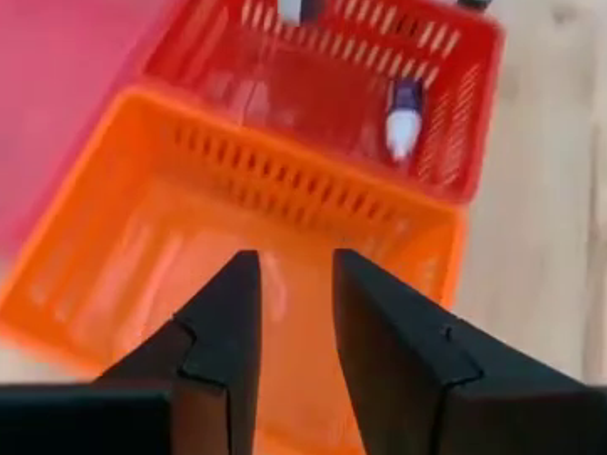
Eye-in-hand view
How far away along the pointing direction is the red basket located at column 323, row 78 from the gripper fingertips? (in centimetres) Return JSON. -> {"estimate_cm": 21.2}
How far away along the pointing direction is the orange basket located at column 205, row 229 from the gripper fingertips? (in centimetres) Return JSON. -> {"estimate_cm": 13.9}
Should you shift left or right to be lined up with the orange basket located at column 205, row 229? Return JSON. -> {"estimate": "left"}
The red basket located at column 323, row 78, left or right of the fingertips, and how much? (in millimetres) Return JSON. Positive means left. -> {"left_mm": -35}
